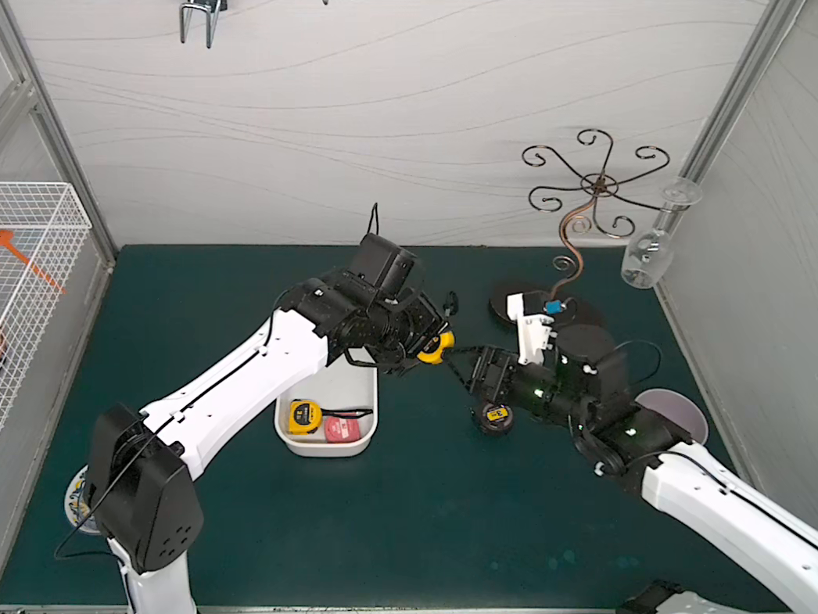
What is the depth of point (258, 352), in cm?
52.9
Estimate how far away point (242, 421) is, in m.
0.521
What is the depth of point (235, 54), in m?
0.925
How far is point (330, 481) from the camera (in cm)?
91.6
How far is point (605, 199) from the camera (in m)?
0.881
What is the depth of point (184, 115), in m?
1.014
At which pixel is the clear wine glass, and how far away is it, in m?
(643, 257), 0.902 m
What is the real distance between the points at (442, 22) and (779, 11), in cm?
50.9
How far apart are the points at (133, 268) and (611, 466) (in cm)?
99.0
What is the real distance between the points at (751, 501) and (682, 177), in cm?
80.3
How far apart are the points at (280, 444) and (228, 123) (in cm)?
57.8
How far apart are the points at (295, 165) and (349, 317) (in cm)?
59.8
